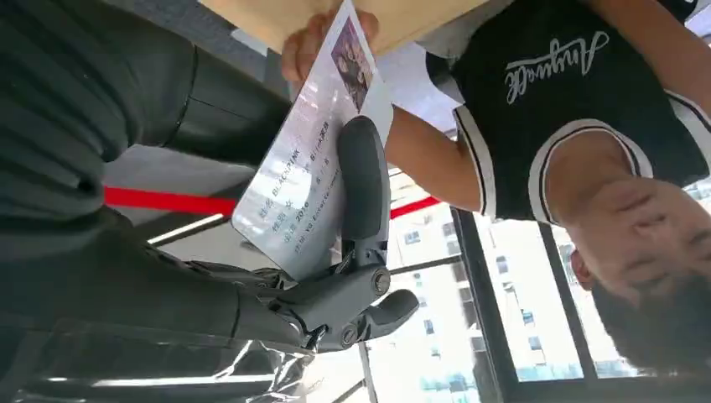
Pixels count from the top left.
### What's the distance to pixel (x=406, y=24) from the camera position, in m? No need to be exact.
Approximately 0.56 m

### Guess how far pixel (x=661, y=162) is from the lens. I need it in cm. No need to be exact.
Approximately 53 cm

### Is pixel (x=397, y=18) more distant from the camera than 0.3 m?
Yes

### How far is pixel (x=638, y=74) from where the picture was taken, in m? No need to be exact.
Approximately 0.55 m

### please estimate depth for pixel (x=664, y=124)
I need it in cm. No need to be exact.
Approximately 53 cm

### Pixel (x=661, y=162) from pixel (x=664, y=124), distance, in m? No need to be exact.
Approximately 0.06 m

